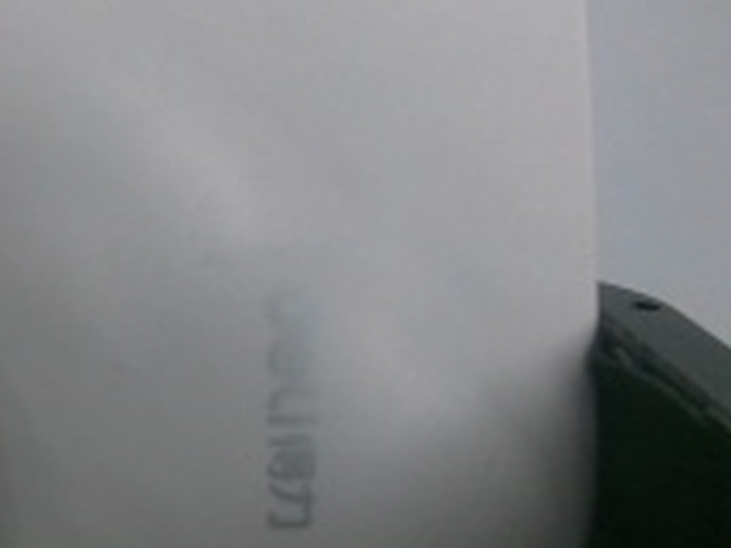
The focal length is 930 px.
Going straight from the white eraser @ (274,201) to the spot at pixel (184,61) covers 0.016 m.
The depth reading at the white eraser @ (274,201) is 0.086 m.
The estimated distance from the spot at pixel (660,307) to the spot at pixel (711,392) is 0.018 m.
